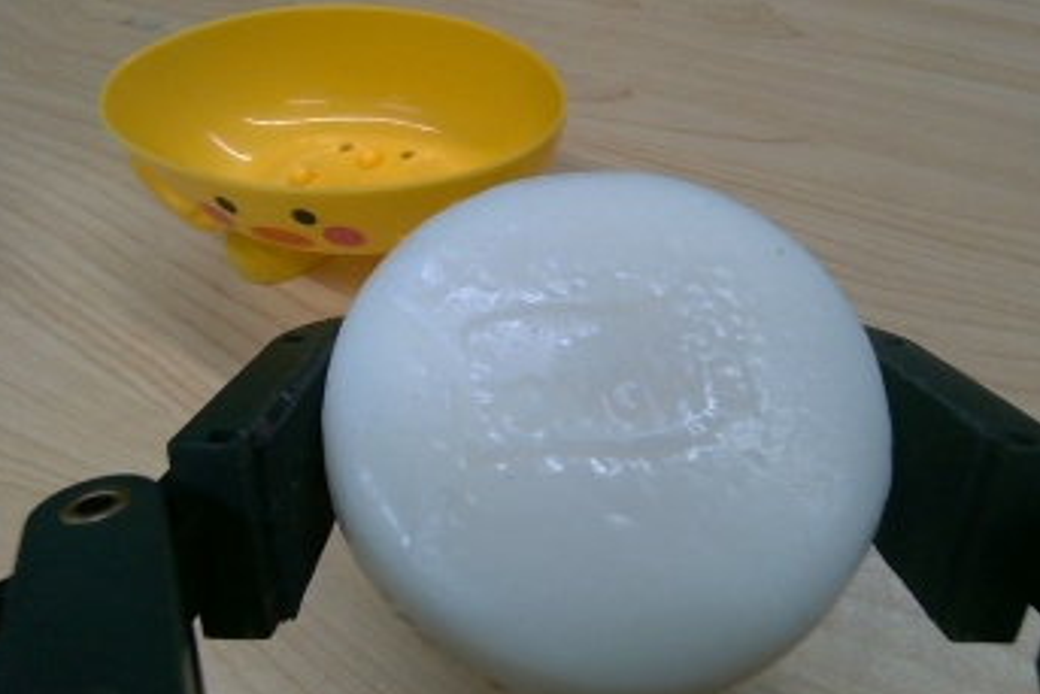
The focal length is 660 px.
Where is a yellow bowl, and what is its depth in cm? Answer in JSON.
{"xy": [313, 122], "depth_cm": 20.4}
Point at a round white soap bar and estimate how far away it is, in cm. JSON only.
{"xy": [607, 431], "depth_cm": 6.8}
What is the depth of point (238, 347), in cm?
19.4
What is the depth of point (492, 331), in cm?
7.3
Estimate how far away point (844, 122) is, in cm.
22.9
